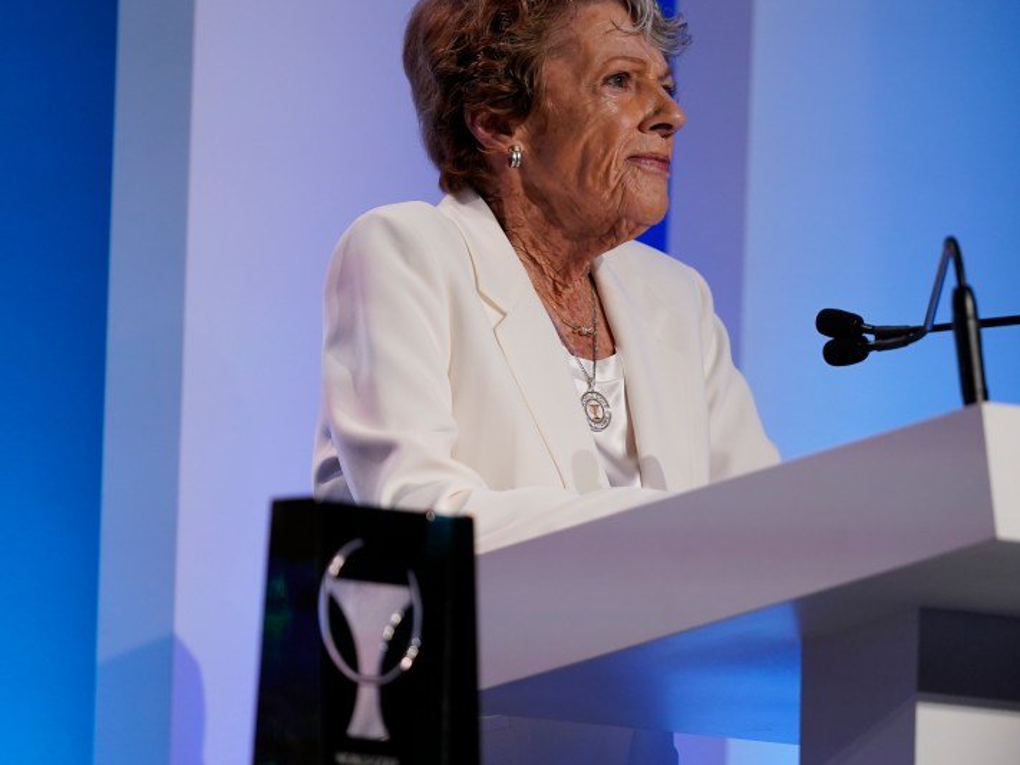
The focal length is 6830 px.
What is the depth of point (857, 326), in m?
4.91
